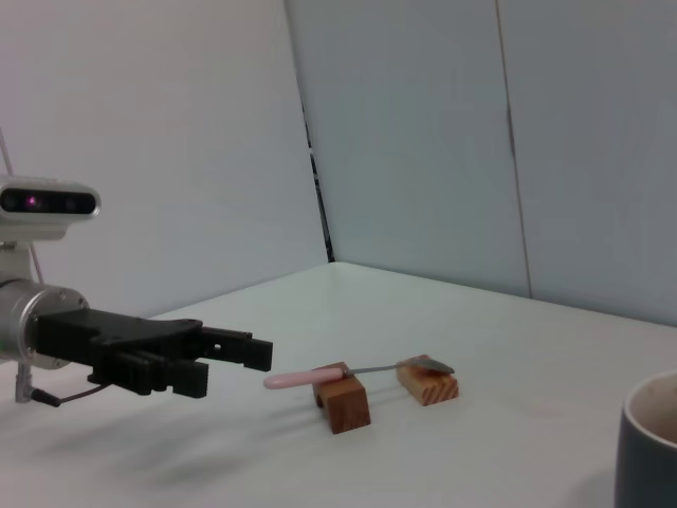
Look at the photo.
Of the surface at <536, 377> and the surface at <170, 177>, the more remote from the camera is the surface at <170, 177>.
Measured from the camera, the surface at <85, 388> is 64.5 centimetres away.
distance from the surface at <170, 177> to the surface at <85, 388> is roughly 33.3 centimetres
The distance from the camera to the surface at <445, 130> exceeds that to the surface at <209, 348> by 28.4 centimetres.
